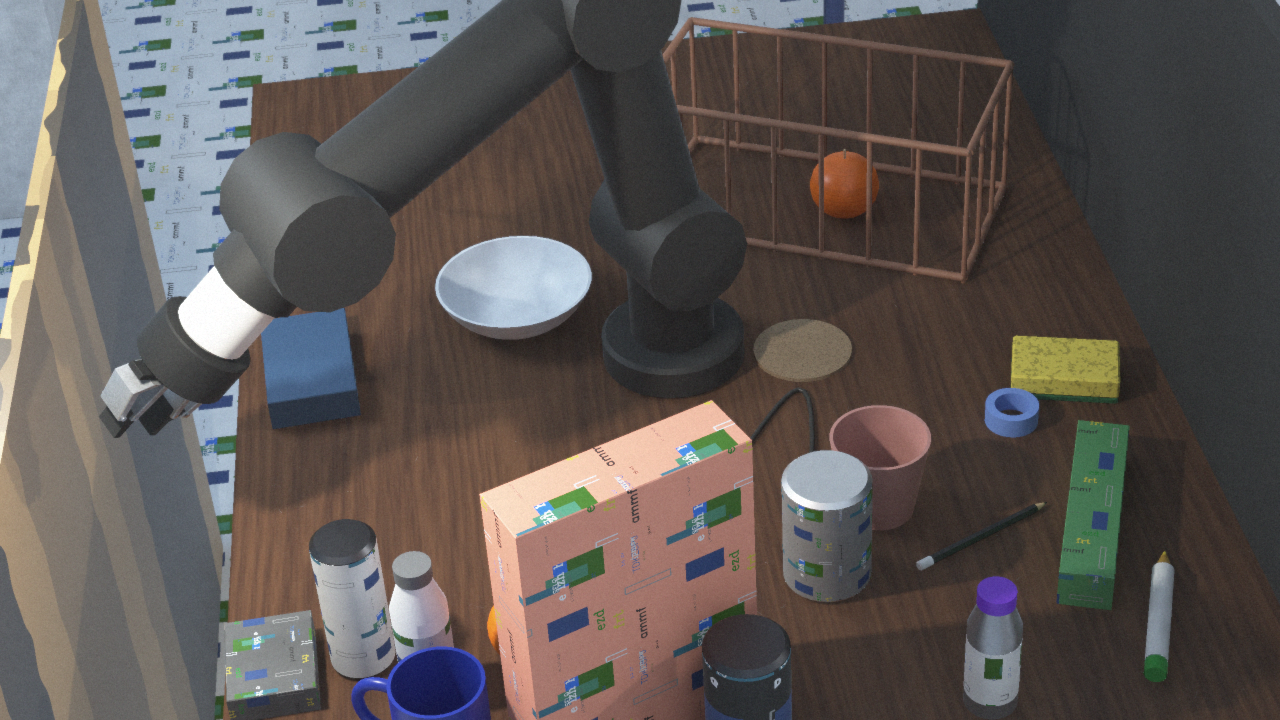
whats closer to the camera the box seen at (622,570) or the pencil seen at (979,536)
the box
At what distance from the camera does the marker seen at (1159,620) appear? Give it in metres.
about 1.76 m
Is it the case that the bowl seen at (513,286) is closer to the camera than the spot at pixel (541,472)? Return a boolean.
false
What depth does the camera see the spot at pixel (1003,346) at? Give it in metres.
about 2.09 m
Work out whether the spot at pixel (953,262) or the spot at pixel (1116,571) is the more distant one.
the spot at pixel (953,262)
